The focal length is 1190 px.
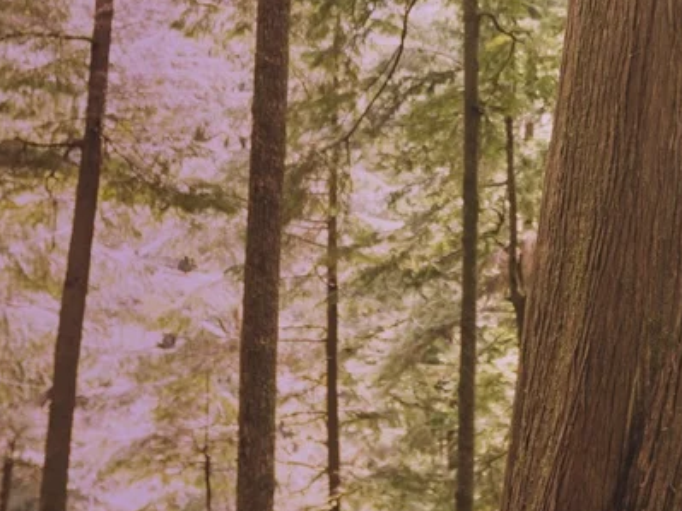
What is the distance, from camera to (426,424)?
7973 millimetres

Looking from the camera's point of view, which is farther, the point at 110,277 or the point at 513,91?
the point at 513,91

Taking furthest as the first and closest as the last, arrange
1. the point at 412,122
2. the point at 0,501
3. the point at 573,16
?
the point at 412,122 > the point at 0,501 > the point at 573,16

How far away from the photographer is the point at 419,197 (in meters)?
7.73

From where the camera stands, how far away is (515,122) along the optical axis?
8.17 m

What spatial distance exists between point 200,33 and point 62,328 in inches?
63.2

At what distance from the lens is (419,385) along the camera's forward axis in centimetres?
797

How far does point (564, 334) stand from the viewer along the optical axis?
2171mm

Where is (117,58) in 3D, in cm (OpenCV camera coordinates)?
(-104, -96, 594)

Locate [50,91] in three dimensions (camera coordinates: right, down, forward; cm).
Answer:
(-131, -77, 580)

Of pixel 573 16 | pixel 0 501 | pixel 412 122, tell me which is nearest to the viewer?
pixel 573 16

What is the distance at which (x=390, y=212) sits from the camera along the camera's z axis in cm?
762

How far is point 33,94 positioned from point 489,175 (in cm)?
344

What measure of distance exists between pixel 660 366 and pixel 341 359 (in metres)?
5.32

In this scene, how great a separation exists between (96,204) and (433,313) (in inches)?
113

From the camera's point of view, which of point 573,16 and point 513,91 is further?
point 513,91

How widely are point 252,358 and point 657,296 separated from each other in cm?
384

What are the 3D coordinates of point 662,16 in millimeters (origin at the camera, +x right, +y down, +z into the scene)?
(605, -448, 2147)

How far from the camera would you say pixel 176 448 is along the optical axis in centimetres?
625

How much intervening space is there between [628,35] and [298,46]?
16.4ft

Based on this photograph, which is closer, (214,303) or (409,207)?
(214,303)

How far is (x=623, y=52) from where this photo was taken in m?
2.18

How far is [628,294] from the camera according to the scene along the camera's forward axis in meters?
2.10
